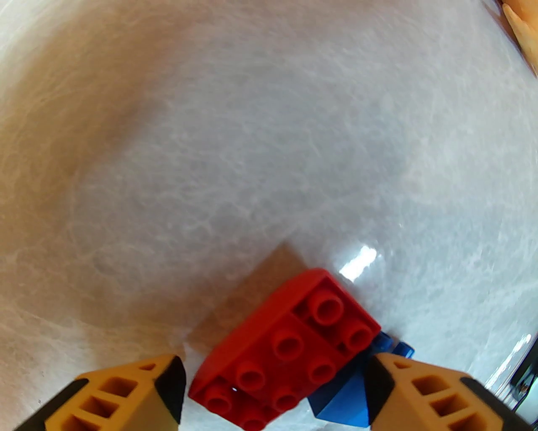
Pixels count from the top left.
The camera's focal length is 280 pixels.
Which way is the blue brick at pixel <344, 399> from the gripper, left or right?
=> Looks like right.
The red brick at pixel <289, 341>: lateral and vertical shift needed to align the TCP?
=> Shift 1.2 centimetres right and 1.4 centimetres up.
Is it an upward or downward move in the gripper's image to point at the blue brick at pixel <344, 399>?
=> Down from the camera's view.
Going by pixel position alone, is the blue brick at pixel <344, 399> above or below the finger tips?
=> The blue brick at pixel <344, 399> appears below the finger tips in the picture.
